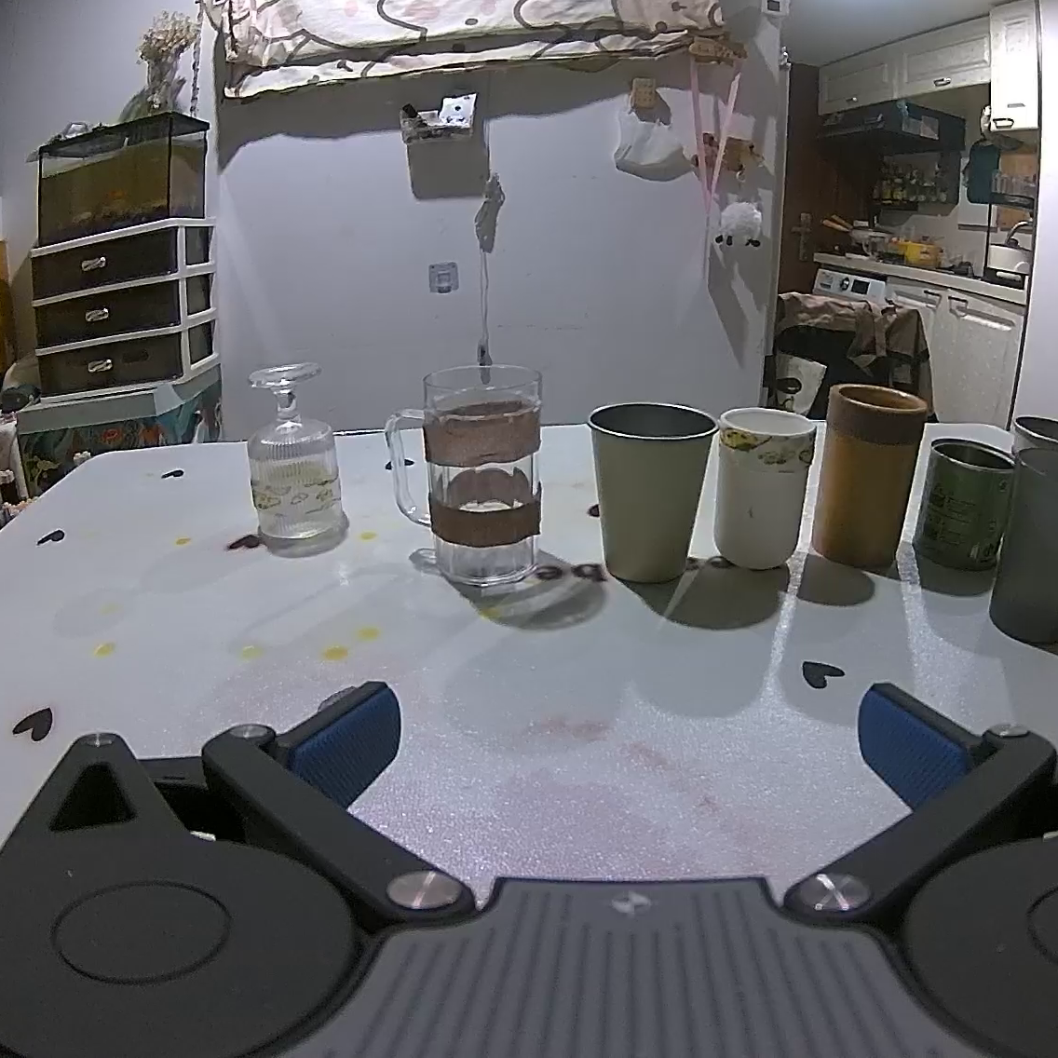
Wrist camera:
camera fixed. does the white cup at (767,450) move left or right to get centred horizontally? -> Left.
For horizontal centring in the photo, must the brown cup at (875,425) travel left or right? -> Left.
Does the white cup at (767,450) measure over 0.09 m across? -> No.
